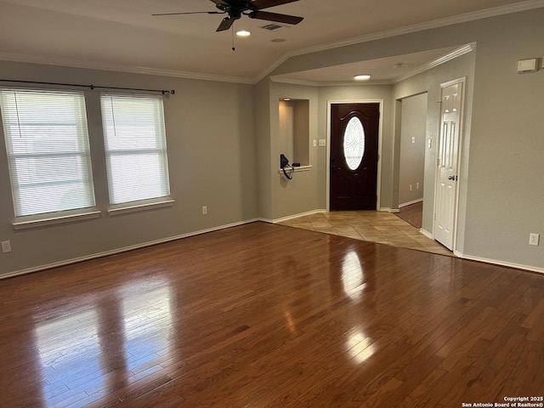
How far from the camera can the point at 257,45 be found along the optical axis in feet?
16.6

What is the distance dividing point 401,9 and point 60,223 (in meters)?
4.46

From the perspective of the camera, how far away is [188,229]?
5828mm

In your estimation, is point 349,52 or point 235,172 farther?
point 235,172

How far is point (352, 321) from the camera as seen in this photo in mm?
2977

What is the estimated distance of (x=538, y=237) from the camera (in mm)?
3801

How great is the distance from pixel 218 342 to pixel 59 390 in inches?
39.8

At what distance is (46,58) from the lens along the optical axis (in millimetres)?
4199

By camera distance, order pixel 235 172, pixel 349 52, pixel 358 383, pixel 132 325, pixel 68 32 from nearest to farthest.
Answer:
pixel 358 383
pixel 132 325
pixel 68 32
pixel 349 52
pixel 235 172

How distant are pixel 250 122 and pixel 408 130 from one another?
3.13 meters

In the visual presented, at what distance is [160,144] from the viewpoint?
5.37 metres

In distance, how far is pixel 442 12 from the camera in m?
3.82

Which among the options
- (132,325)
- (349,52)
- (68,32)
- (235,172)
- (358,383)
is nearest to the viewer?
(358,383)

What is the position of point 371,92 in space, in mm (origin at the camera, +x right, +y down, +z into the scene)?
(1817, -2051, 6875)

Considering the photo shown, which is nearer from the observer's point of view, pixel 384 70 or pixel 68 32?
pixel 68 32

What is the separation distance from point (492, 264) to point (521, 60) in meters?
2.12

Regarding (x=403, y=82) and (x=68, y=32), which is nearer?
(x=68, y=32)

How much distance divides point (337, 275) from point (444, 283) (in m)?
1.04

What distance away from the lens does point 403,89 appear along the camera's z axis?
6348 mm

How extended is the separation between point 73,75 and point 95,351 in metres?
3.33

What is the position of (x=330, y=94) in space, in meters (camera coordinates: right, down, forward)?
(1.07, -2.01, 6.88)

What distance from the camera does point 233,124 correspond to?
244 inches

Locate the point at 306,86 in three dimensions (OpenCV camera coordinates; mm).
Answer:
(613, -2095, 6668)
